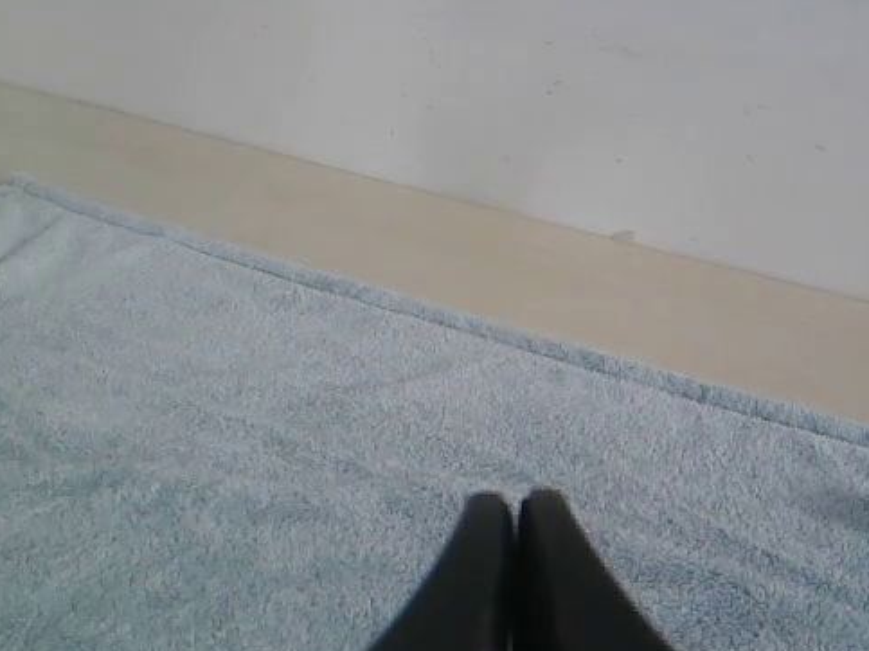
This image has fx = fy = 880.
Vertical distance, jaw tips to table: 19.4 cm
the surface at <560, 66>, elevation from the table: 12.7 cm
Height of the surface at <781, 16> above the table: 18.4 cm
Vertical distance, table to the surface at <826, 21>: 18.5 cm
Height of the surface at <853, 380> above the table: 0.0 cm
